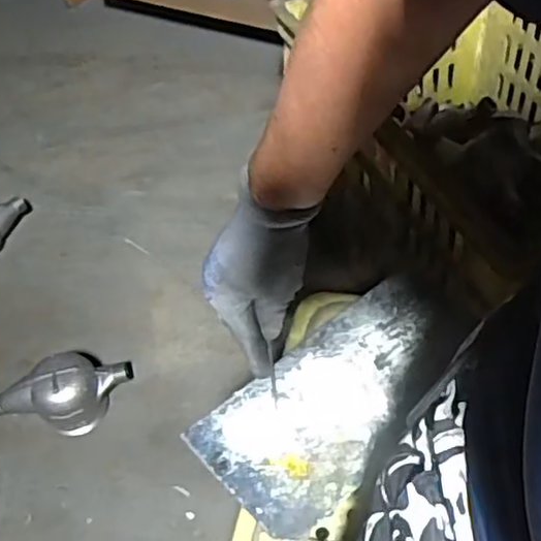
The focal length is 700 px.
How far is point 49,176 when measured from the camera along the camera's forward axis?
116.1cm

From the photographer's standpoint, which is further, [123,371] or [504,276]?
[123,371]

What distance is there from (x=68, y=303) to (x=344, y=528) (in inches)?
25.46

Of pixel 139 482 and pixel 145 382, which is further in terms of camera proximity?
pixel 145 382

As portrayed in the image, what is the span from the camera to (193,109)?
1237 mm

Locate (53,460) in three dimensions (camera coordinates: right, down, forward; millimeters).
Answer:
(-259, 231, 858)

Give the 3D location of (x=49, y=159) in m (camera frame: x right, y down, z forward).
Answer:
(-0.349, -0.173, 1.179)

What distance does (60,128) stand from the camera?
1.21m

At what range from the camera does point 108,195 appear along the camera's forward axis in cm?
112.8

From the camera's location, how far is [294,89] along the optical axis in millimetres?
399

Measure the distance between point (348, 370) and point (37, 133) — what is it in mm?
858

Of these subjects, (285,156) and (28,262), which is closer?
(285,156)

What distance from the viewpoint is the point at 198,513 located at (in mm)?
792

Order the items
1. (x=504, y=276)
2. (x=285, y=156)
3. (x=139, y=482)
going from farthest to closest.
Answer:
(x=139, y=482), (x=504, y=276), (x=285, y=156)

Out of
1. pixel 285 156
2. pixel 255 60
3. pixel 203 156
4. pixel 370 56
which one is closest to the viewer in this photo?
pixel 370 56

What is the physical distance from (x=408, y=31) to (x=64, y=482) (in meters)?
0.68

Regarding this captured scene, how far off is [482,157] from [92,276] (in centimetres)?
57.9

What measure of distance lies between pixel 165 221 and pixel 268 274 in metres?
0.66

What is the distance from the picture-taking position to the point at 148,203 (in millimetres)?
1114

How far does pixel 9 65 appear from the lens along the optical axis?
1.33 m

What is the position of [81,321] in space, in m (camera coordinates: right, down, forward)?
(-0.259, 0.073, 0.998)

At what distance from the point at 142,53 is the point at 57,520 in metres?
0.83

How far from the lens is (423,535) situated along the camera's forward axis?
0.31 metres
